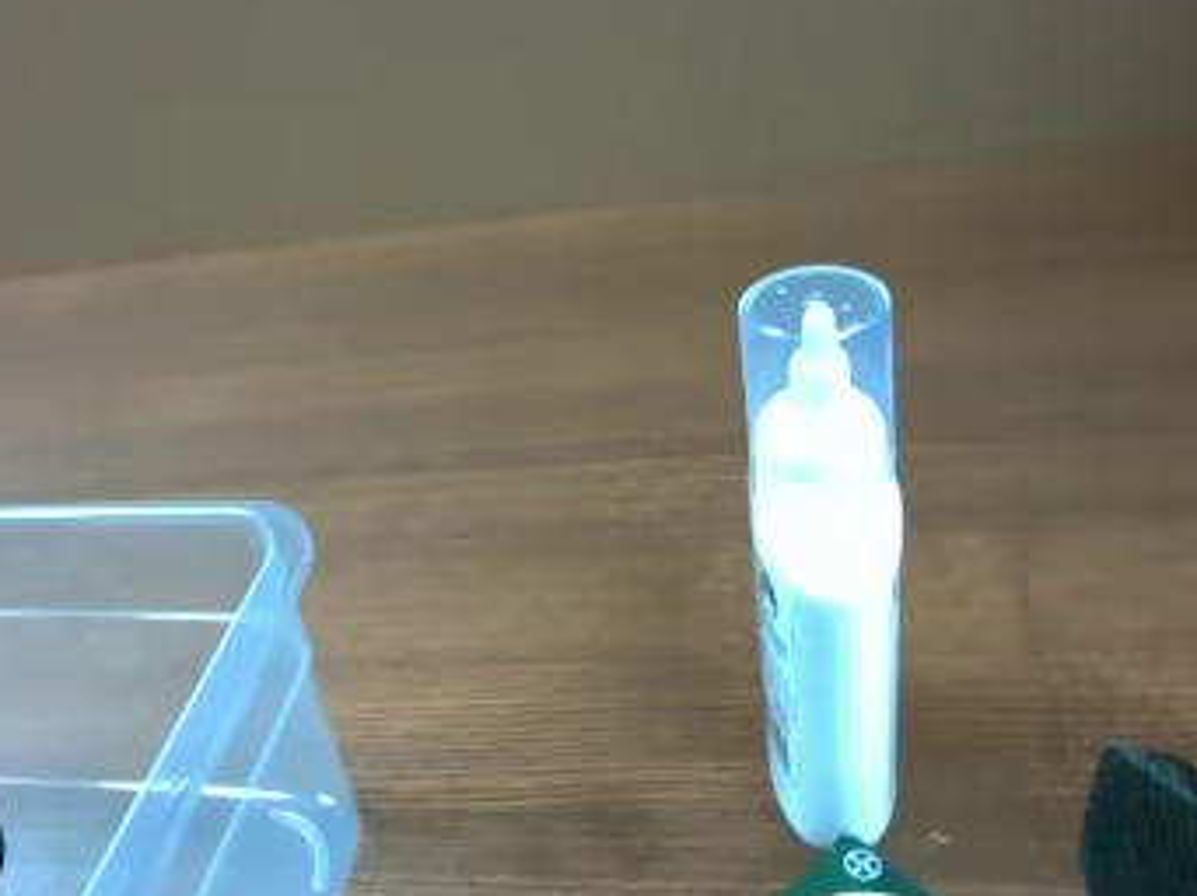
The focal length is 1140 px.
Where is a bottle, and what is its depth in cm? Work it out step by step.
Location: (796, 369)
Endpoints: (758, 559), (901, 552)
Size in the image = sqrt((901 - 758)^2 + (559 - 552)^2) = 143 px
Real size ≈ 2.8 cm
Distance from the camera = focal length * real size / size in the image = 1140 * 2.8 / 143 = 22.3 cm
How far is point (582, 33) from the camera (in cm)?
56.1
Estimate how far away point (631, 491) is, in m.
0.40
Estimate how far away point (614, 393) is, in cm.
45.8
